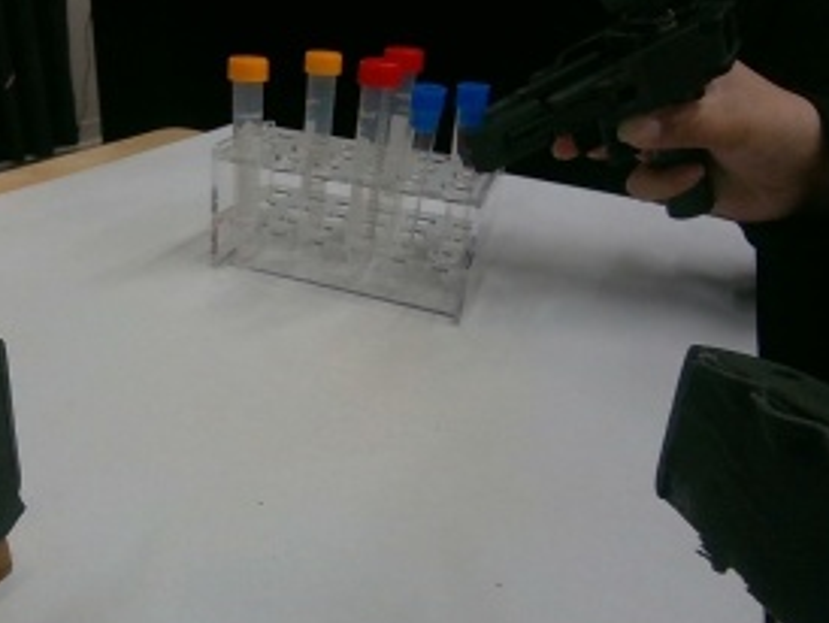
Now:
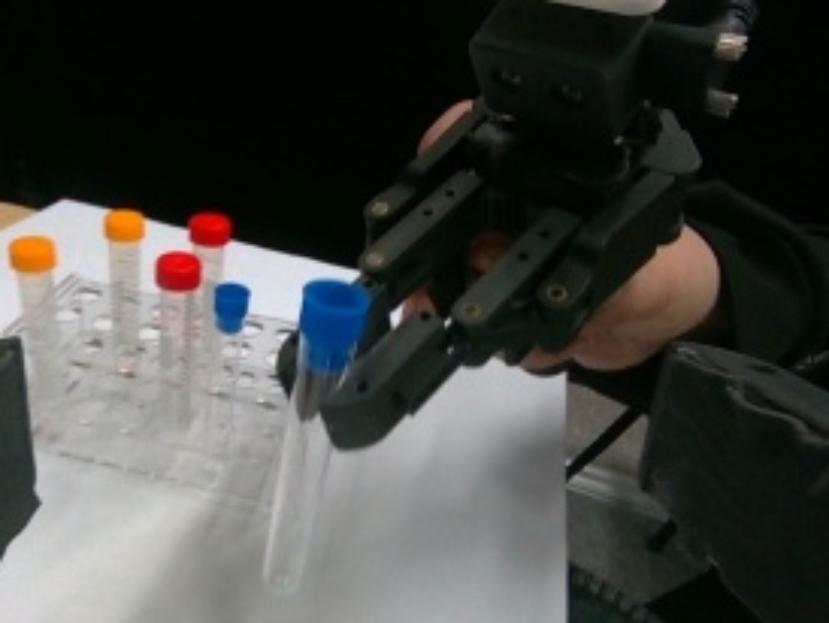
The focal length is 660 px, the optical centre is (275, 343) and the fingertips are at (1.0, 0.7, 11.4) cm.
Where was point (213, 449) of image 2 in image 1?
[400, 255]
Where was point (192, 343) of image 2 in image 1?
[387, 140]
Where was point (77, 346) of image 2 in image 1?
[276, 162]
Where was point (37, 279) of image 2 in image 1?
[250, 90]
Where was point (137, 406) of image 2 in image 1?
[330, 216]
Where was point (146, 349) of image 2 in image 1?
[341, 156]
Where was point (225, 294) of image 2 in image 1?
[423, 89]
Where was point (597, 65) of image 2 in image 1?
out of view
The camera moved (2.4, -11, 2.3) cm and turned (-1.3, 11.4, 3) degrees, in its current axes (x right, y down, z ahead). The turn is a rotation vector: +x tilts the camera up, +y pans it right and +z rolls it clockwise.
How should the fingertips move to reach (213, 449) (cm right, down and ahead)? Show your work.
Same point in image 1: (400, 255)
Lens distortion: small
Without the rotation = (400, 255) rotated by (1.3, -11.4, -3) degrees = (262, 238)
Disparity in y = 238 − 449 = -211 px
Pixels from centre = 238 − 343 = -105 px
Depth = (focal length × move down − pixels from centre × move ahead) ÷ disparity = (660 × (-11) − (-105) × 2.3) ÷ (-211) = (-7260 − (-241.5)) ÷ (-211) = -7018.5 ÷ (-211) = 33.3 cm
Right of the camera = (x − centre x) × depth ÷ focal length = (213 − 275) × 33.3 ÷ 660 = -3.1 cm
Down from the camera = (y − centre y) × depth ÷ focal length = (449 − 343) × 33.3 ÷ 660 = 5.3 cm
From the fingertips = (right, down, depth) − fingertips = (-3.1, 5.3, 33.3) − (1.0, 0.7, 11.4) = (-4.1, 4.6, 21.9) cm
Is that point where the fingertips would close? no
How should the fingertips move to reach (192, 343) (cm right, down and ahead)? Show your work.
Same point in image 1: (387, 140)
Lens distortion: small
Without the rotation = (387, 140) rotated by (1.3, -11.4, -3) degrees = (244, 124)
Disparity in y = 124 − 343 = -219 px
Pixels from centre = 124 − 343 = -219 px
Depth = (focal length × move down − pixels from centre × move ahead) ÷ disparity = (660 × (-11) − (-219) × 2.3) ÷ (-219) = (-7260 − (-503.7)) ÷ (-219) = -6756.3 ÷ (-219) = 30.9 cm
Right of the camera = (x − centre x) × depth ÷ focal length = (192 − 275) × 30.9 ÷ 660 = -3.9 cm
Down from the camera = (y − centre y) × depth ÷ focal length = (343 − 343) × 30.9 ÷ 660 = 0.0 cm
From the fingertips = (right, down, depth) − fingertips = (-3.9, 0.0, 30.9) − (1.0, 0.7, 11.4) = (-4.9, -0.7, 19.5) cm
Is that point where the fingertips would close? no
